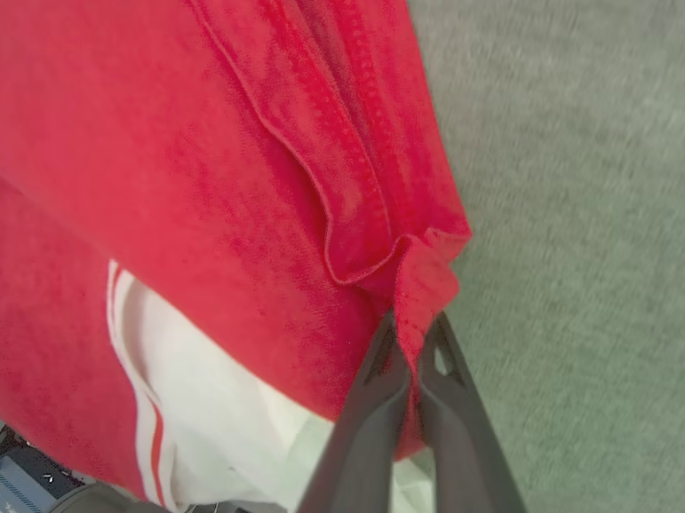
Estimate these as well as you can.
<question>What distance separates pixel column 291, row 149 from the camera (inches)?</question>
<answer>4.2 inches</answer>
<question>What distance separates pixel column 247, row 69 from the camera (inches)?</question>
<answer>4.2 inches</answer>
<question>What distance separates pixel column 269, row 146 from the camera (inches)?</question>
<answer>4.3 inches</answer>
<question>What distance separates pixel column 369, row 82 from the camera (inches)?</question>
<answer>4.0 inches</answer>
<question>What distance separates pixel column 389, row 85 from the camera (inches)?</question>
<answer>3.9 inches</answer>
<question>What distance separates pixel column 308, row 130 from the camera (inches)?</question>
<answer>4.1 inches</answer>
